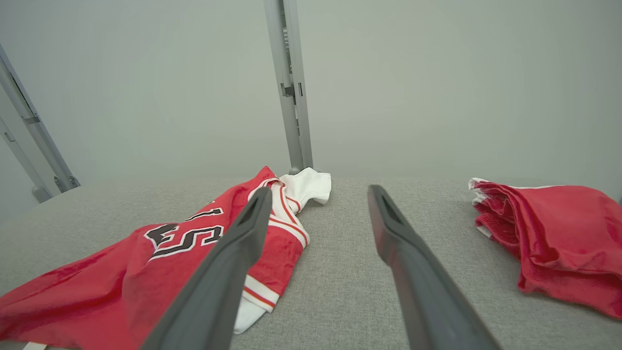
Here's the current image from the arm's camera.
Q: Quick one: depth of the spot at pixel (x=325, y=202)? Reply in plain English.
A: Roughly 0.350m from the viewpoint.
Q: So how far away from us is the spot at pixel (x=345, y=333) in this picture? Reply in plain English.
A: It's roughly 0.192m from the lens.
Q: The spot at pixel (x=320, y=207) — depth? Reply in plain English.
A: Roughly 0.348m.
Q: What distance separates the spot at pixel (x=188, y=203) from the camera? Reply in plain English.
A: 0.393m from the camera.
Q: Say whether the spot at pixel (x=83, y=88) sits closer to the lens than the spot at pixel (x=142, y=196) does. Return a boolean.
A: False
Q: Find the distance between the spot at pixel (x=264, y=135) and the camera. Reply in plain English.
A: The depth is 0.755m.
